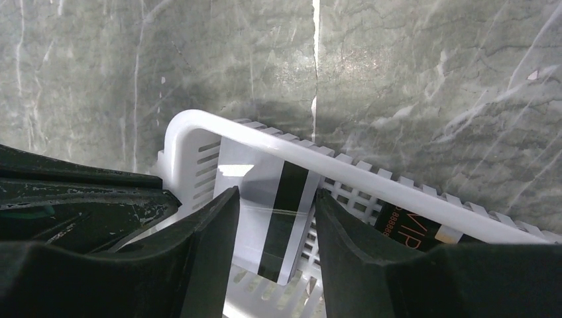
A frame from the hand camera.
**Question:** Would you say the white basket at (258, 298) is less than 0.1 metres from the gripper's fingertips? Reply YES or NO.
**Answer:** YES

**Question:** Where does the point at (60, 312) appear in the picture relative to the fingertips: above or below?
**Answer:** below

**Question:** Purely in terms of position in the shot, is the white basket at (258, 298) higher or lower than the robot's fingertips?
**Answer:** lower

